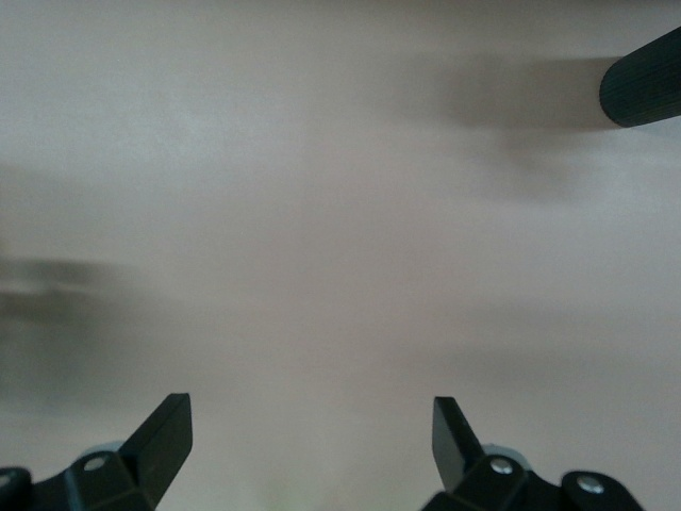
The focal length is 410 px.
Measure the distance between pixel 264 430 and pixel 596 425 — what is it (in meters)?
0.521

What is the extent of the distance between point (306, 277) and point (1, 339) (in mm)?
495

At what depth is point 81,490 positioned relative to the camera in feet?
0.317

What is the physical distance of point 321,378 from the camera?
0.637 meters

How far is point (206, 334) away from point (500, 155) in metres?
0.508

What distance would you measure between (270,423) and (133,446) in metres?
0.581

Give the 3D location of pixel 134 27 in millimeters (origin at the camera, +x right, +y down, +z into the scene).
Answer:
(-290, -319, 566)

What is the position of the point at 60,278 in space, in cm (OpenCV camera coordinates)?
(-43.4, 3.3, 62.5)

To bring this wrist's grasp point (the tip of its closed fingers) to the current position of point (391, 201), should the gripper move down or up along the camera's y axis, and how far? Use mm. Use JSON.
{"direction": "up", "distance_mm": 139}

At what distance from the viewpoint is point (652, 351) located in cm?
61.5

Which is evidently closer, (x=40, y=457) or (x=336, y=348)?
(x=336, y=348)

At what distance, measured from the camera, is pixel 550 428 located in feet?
2.095

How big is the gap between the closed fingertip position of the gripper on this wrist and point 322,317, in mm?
460

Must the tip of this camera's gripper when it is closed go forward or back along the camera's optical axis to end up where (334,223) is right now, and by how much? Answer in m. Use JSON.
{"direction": "forward", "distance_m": 0.436}

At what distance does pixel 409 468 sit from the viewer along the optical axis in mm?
657

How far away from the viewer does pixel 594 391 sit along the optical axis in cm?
62.7

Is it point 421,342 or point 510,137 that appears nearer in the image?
point 510,137

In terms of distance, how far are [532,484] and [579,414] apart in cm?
64.8

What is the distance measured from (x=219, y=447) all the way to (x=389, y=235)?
436 millimetres

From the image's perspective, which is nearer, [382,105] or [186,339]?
[382,105]

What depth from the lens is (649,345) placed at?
2.014 ft

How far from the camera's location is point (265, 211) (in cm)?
60.0

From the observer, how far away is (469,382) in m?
0.631

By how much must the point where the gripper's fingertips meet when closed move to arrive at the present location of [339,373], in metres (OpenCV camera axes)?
(0.006, 0.119, 0.471)

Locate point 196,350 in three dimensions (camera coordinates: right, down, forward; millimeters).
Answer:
(-228, 145, 637)
